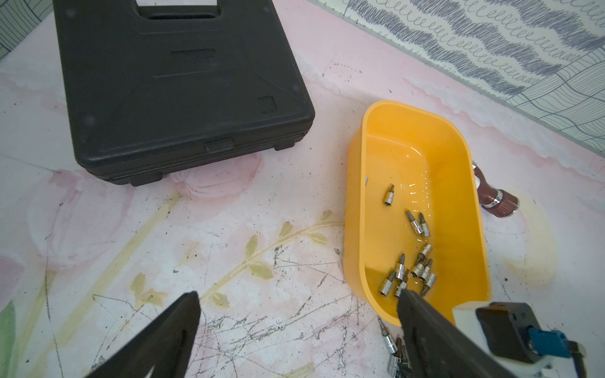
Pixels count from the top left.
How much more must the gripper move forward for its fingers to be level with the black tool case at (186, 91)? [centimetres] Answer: roughly 16.5 cm
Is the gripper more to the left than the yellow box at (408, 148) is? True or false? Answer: true
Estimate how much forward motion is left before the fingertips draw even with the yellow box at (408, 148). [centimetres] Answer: roughly 26.5 cm
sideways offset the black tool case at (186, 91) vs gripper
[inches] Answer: 4.4 in left
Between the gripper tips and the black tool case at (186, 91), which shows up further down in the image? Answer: the gripper tips
